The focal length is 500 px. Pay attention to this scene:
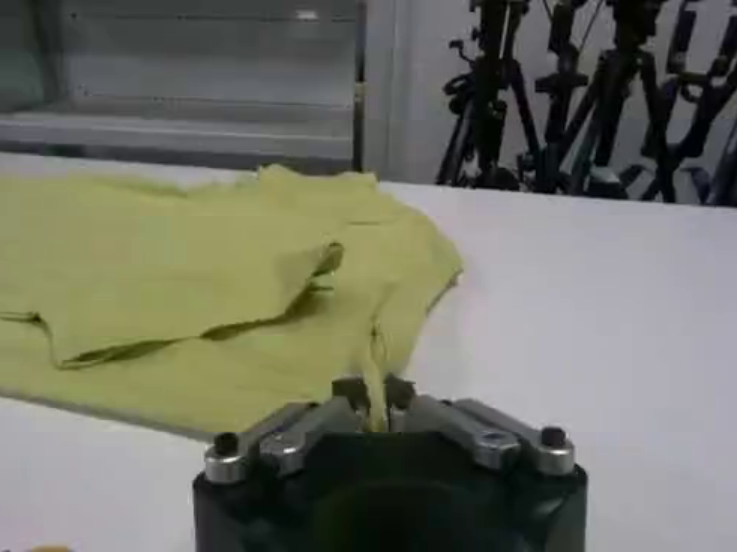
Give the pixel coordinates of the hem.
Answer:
[374,387]

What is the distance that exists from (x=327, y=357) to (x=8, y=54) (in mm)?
1405

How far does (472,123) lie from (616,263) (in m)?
0.72

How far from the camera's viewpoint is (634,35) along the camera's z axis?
1018 mm

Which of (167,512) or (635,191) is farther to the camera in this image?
(635,191)

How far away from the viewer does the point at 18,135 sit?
1117 millimetres

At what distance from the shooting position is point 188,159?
143.1cm

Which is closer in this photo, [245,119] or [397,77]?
[245,119]

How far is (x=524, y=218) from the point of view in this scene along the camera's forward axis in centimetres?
47.4

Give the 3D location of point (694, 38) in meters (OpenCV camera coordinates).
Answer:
(0.754, -0.550, 1.161)

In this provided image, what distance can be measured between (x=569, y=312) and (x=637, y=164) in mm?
1032

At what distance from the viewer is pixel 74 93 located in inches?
55.56

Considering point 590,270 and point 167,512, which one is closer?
point 167,512

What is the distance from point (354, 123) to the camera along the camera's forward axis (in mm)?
882

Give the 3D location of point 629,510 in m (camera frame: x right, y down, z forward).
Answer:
(0.109, 0.098, 0.206)

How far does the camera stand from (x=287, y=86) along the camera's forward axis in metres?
1.34

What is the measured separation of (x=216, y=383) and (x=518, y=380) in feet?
0.54

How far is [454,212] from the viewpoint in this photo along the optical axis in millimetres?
483
